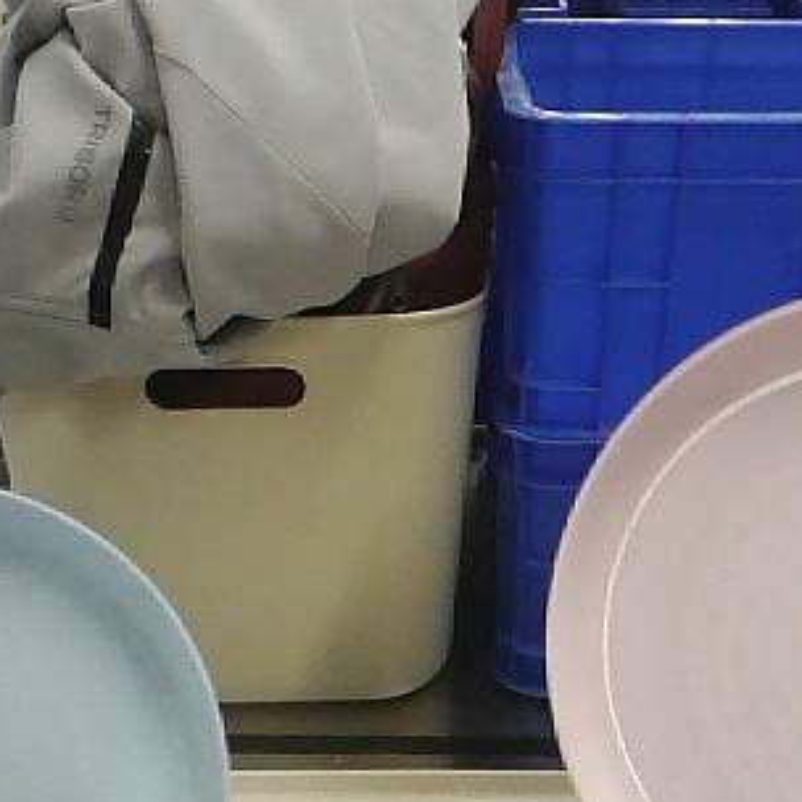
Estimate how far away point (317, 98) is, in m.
0.521
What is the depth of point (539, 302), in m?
0.633
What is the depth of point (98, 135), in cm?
49.8
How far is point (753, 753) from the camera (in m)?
0.346
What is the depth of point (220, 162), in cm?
49.9
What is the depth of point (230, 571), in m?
0.672
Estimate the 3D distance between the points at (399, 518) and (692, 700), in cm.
32.6
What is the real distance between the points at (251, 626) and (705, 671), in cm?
37.5
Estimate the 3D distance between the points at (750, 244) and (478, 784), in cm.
29.4
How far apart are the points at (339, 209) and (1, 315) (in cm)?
14.1
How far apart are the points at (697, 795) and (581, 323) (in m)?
0.325
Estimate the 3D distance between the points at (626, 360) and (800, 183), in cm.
11.4
